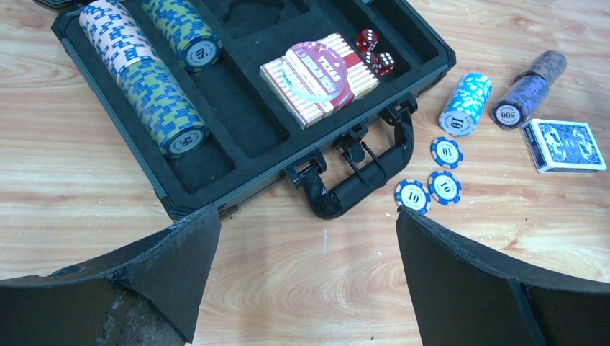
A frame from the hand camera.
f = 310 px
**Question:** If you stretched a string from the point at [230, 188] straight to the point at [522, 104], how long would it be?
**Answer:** 34.4 centimetres

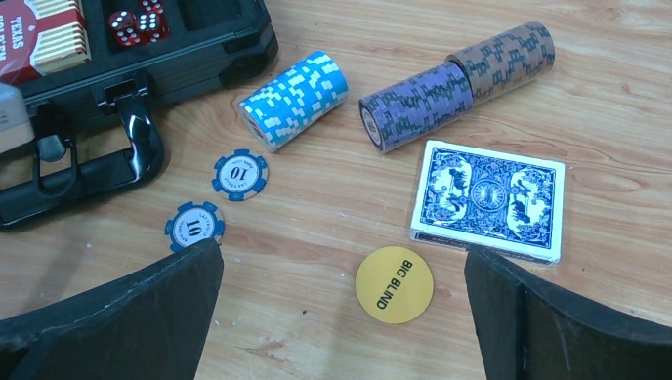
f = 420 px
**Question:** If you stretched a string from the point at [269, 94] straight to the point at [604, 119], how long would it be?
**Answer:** 23.9 centimetres

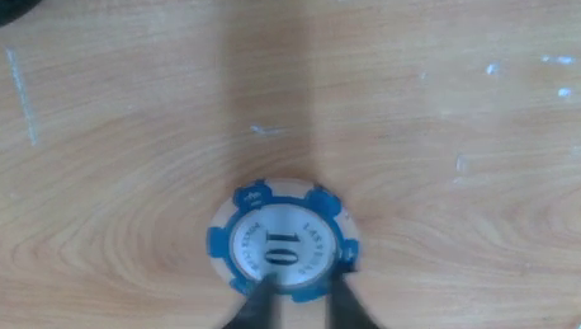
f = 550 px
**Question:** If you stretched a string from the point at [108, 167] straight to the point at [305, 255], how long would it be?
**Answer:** 5.4 centimetres

